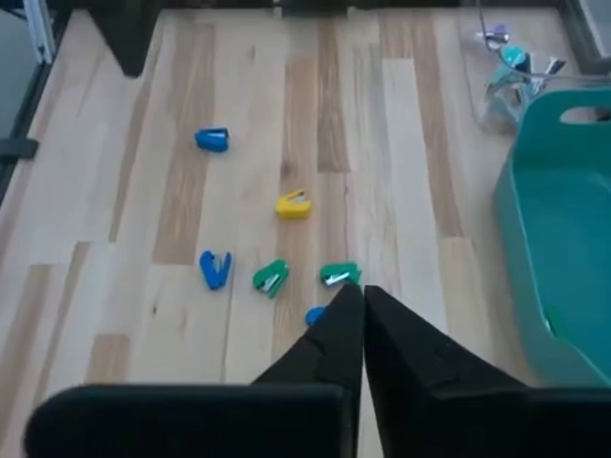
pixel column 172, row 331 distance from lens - 41.7 cm
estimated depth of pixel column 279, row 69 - 56.3 cm
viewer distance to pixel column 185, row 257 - 45.0 cm
